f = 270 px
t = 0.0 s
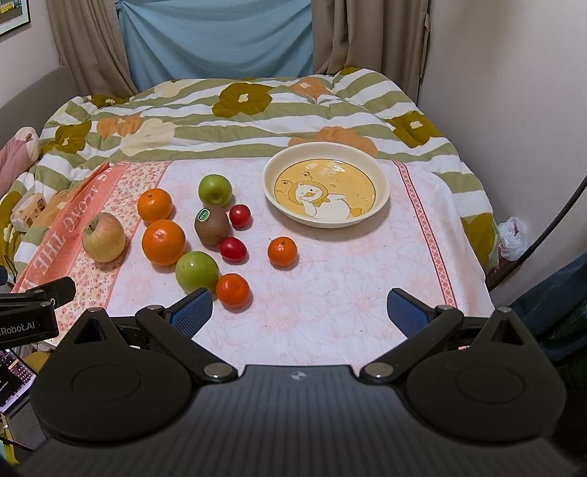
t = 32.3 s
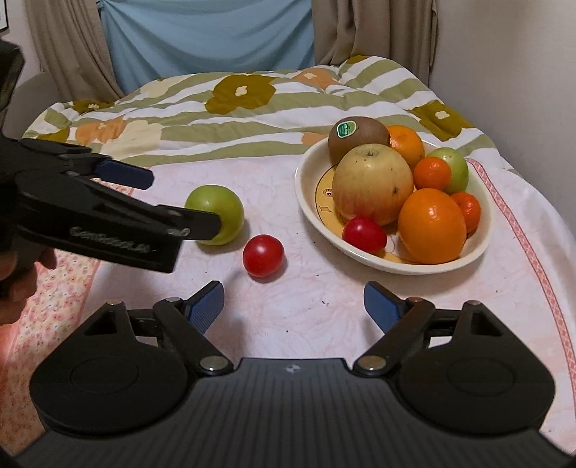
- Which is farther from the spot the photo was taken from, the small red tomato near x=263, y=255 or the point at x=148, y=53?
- the point at x=148, y=53
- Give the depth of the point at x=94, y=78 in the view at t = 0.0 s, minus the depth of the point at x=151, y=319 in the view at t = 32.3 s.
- 1064 mm
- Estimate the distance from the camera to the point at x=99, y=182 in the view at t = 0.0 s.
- 463 mm
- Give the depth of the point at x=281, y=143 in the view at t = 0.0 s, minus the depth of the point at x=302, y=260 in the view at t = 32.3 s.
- 632 mm
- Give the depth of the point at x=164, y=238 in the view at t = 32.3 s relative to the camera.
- 120 mm
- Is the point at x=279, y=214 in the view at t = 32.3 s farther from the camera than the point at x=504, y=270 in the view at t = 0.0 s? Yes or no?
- no
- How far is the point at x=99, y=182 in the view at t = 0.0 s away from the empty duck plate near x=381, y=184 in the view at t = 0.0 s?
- 554 mm
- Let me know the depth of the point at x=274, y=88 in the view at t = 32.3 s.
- 804 mm
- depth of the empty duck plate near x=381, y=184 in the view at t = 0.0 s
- 421 mm
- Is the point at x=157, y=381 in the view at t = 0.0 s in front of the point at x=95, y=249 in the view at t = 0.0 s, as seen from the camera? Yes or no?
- yes
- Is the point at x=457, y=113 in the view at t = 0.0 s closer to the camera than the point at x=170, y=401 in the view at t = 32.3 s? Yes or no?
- no
